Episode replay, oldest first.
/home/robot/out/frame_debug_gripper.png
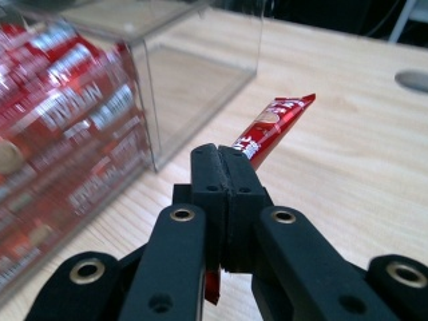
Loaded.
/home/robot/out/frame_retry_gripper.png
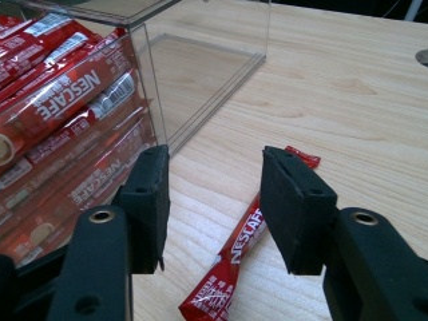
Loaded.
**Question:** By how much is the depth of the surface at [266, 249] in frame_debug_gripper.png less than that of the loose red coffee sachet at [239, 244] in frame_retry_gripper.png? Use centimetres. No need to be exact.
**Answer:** 9 cm

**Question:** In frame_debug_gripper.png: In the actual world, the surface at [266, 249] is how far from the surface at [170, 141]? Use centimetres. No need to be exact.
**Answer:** 18 cm

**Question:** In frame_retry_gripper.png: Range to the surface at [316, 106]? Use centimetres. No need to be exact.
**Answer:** 27 cm

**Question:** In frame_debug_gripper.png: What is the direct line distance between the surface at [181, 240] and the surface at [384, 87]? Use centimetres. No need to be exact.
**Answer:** 34 cm

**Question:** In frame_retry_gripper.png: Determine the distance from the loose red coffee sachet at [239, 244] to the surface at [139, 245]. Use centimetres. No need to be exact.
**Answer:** 10 cm

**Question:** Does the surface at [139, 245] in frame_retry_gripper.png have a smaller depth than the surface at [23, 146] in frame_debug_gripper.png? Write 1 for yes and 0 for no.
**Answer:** 1

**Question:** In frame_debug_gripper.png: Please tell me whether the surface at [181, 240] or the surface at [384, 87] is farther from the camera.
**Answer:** the surface at [384, 87]

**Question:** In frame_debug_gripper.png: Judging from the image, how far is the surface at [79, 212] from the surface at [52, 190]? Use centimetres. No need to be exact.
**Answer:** 3 cm

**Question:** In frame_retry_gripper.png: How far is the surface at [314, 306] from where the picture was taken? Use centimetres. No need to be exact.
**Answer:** 16 cm

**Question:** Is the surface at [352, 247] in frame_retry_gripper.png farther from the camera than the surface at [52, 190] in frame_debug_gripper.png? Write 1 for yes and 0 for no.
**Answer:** 0

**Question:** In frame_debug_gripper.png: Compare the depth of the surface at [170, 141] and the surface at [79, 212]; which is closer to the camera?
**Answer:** the surface at [79, 212]

